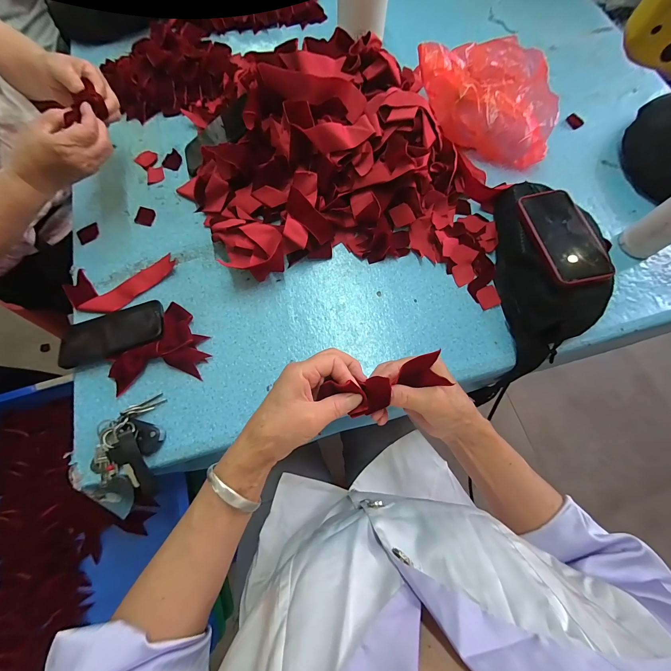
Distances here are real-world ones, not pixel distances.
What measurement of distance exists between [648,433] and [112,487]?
161.7cm

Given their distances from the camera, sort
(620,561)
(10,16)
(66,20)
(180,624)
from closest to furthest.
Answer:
1. (180,624)
2. (620,561)
3. (66,20)
4. (10,16)

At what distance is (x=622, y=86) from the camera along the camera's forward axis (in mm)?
641

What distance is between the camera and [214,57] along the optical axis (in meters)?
0.588

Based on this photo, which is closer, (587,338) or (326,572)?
(326,572)

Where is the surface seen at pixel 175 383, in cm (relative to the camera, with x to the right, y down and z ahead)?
(-23.5, 7.1, 44.6)

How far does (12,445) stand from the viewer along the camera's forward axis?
60.5cm

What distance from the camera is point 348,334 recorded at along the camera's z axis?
1.541 ft

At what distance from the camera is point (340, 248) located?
51.4 cm

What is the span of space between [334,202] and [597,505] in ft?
4.489

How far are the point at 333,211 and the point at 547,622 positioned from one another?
513mm

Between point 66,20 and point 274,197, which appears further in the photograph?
point 66,20

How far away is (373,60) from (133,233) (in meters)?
0.496

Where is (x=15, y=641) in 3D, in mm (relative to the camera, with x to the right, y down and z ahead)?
(-532, 508, 504)

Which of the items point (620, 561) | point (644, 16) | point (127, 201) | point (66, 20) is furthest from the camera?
point (66, 20)

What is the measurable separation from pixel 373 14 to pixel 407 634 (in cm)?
96.4

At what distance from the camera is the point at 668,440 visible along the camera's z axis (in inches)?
42.77

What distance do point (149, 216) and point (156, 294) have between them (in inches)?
6.20

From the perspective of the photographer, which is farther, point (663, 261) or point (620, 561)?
point (663, 261)

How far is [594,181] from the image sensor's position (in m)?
0.568

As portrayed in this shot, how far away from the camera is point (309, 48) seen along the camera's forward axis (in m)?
0.481

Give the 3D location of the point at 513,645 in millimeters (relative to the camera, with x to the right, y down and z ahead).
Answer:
(104, 182, 178)

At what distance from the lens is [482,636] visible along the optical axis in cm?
18.2
